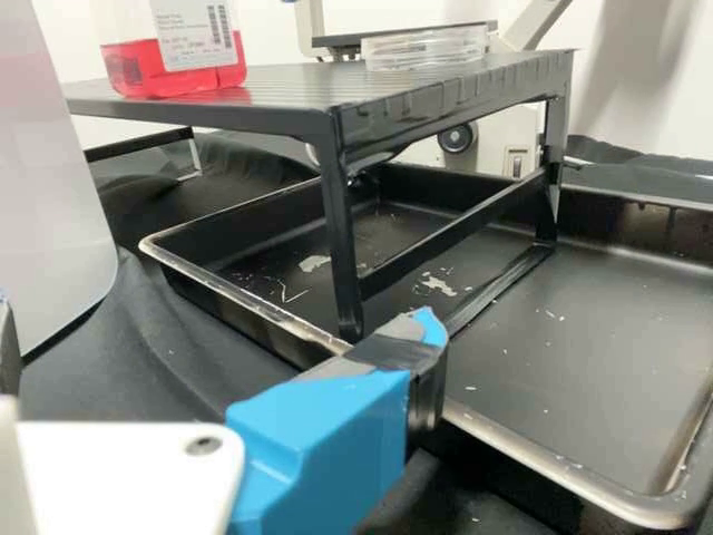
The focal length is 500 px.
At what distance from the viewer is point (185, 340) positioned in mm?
302

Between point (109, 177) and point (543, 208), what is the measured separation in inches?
21.64

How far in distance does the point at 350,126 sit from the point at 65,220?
0.250 m

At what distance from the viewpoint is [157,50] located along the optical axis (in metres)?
0.299

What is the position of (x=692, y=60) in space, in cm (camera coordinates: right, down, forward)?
(38.4, -23.7, 57.4)

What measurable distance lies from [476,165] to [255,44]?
0.613 metres

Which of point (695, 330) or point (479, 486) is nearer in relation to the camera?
point (479, 486)

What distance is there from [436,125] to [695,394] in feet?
0.612

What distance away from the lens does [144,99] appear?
304mm

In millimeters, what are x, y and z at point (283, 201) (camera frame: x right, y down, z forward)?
(-67, -65, 476)

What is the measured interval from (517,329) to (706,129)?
1.500ft

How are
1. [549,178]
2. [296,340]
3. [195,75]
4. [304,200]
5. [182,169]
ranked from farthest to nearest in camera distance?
[182,169]
[304,200]
[549,178]
[195,75]
[296,340]

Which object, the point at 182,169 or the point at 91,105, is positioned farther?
the point at 182,169

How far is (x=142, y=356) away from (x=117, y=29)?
0.658 ft

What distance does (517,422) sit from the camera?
0.807ft

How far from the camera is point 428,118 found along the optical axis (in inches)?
9.37

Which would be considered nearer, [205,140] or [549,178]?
[549,178]

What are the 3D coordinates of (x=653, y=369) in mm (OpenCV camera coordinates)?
(161, 54, 272)

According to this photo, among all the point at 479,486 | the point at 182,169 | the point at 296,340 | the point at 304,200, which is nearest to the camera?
the point at 479,486

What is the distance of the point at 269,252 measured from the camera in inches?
18.02

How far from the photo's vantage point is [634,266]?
0.372m

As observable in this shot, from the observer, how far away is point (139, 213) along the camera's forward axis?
589 millimetres

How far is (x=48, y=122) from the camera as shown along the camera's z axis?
13.18 inches
